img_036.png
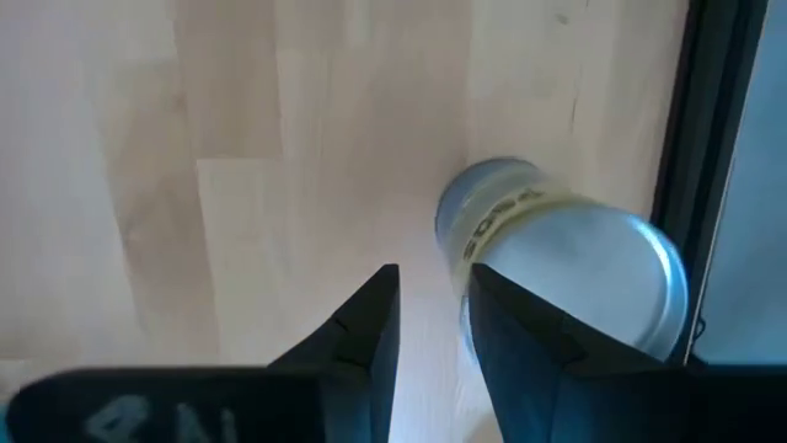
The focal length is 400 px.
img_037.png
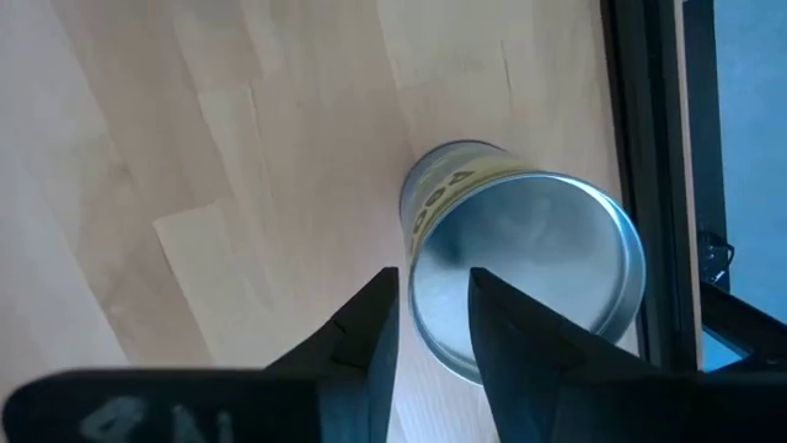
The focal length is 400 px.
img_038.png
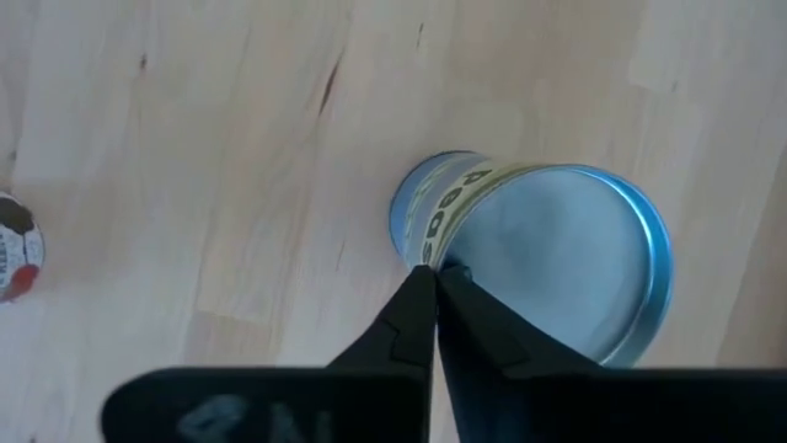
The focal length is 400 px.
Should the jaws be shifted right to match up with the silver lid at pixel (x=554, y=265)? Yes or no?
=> yes
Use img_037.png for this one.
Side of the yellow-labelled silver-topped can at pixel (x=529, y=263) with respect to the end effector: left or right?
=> right
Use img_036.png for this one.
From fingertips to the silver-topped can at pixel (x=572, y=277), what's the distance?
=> approximately 4.9 cm
